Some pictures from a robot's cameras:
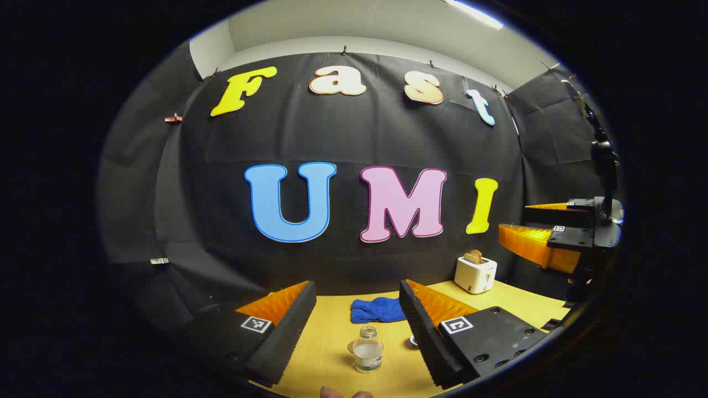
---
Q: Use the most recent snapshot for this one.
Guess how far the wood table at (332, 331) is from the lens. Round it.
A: 18in
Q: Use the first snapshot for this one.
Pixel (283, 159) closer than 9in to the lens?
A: No
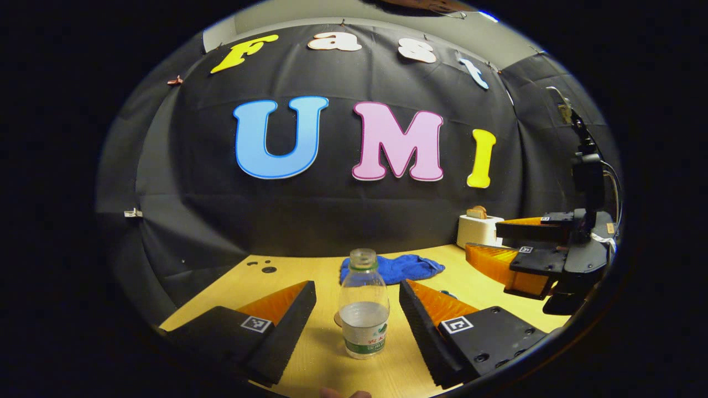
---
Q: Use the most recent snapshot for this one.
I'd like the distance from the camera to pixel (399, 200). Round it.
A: 24in
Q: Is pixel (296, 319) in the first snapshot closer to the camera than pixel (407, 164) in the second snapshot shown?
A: Yes
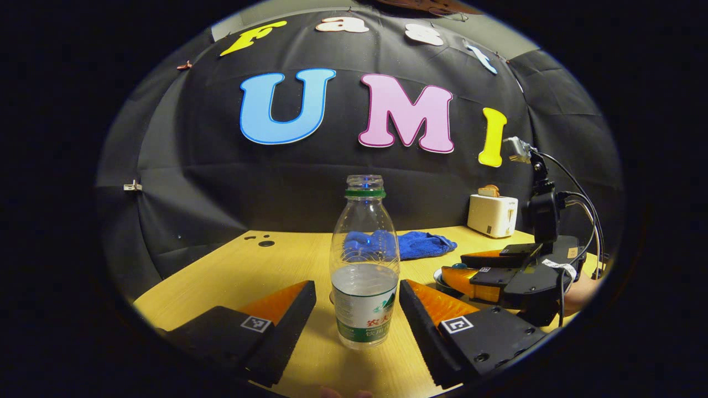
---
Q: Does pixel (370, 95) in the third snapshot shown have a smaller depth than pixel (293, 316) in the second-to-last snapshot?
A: No
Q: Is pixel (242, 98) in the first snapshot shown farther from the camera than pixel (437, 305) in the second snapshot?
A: Yes
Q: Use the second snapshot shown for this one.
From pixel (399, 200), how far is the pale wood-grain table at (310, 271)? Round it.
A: 16in
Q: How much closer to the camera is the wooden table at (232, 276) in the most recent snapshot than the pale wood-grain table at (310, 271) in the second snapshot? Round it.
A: 10in
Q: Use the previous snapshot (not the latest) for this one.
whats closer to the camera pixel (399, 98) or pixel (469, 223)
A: Pixel (399, 98)
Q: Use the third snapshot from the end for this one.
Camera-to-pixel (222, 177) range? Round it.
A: 21in
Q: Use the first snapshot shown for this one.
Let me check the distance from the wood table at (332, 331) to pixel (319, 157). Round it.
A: 27in
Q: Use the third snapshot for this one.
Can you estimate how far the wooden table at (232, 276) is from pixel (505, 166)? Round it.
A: 42in
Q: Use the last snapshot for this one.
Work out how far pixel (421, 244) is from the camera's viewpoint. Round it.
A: 18in
